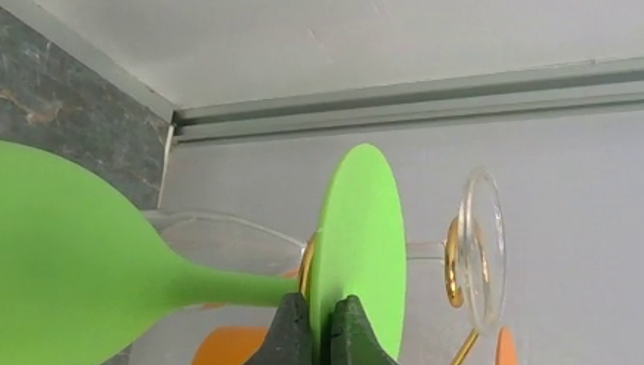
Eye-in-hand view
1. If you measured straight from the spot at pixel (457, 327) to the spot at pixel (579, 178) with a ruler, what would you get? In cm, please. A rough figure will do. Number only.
15
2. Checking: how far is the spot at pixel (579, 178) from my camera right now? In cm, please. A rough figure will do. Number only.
49
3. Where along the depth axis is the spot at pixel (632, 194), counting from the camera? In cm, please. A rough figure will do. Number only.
47
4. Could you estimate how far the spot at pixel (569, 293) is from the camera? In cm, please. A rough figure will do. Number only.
46
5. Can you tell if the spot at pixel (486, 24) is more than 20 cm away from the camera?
Yes
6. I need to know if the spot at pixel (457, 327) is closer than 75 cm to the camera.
Yes
